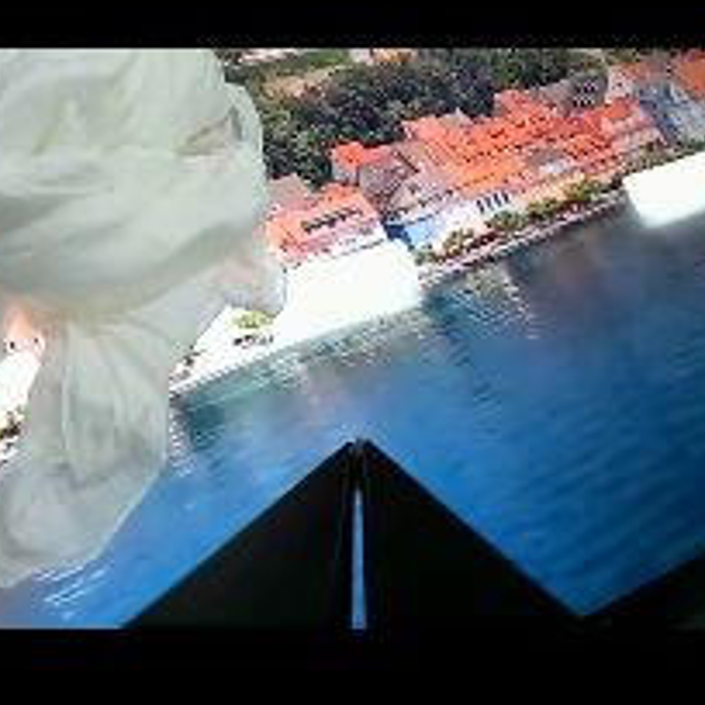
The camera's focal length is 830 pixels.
**What's the depth of pixel 115,475 in this frame (m)? Digits only.**
0.548

**depth of pixel 267,264
Use m. Digits only.**
0.622

**Which of these two is further from the camera: pixel 316,160, pixel 171,447?**
pixel 316,160

